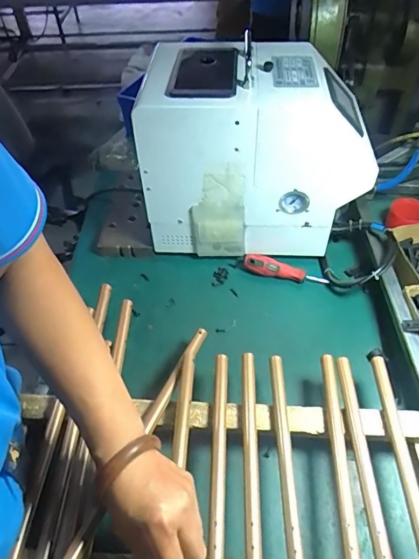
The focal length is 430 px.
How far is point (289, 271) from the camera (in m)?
0.709
